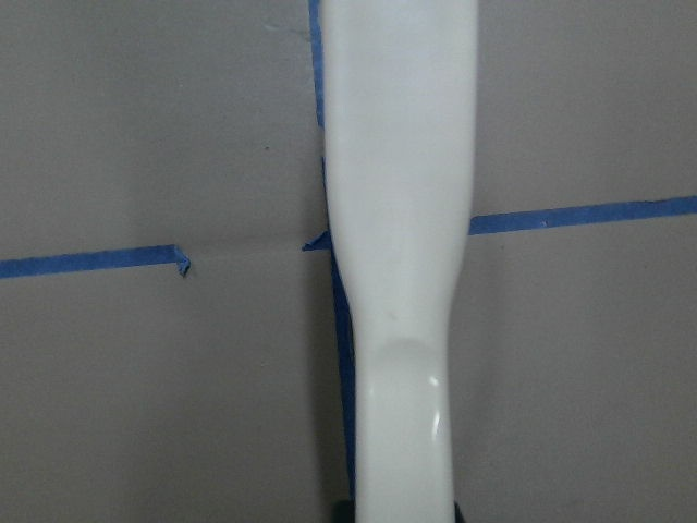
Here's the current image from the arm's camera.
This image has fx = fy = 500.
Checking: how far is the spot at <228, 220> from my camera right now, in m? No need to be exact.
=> About 0.27 m.
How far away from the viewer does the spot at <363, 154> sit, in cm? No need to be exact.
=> Roughly 15 cm.
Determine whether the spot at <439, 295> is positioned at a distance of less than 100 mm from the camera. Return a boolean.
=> false
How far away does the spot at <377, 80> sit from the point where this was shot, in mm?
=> Its depth is about 151 mm.
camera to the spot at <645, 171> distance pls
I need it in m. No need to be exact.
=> About 0.28 m from the camera.
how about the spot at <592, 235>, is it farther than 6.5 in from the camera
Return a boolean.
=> true
